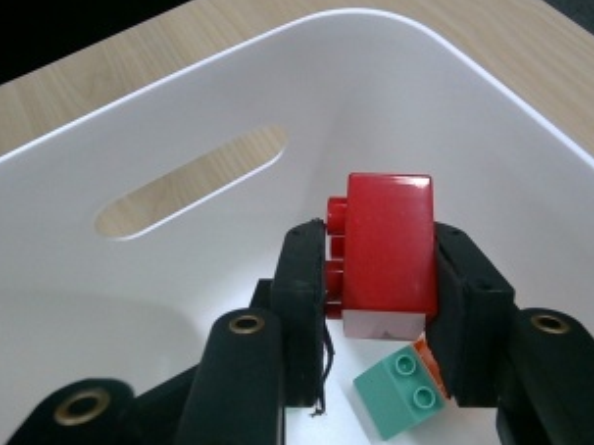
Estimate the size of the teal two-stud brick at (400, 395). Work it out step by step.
Actual size ≈ 3.0 cm
Endpoints: (382, 361), (415, 423)
Size in pixels = √((415 − 382)² + (423 − 361)²) = 70 px
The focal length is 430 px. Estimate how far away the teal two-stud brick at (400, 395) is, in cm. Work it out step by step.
Distance = focal length × actual size ÷ size in pixels = 430 × 3.0 ÷ 70 = 18.4 cm
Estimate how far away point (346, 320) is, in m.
0.094
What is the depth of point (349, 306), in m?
0.090
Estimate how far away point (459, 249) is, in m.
0.089
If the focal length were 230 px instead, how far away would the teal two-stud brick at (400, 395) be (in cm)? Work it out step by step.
Distance = focal length × actual size ÷ size in pixels = 230 × 3.0 ÷ 70 = 9.9 cm
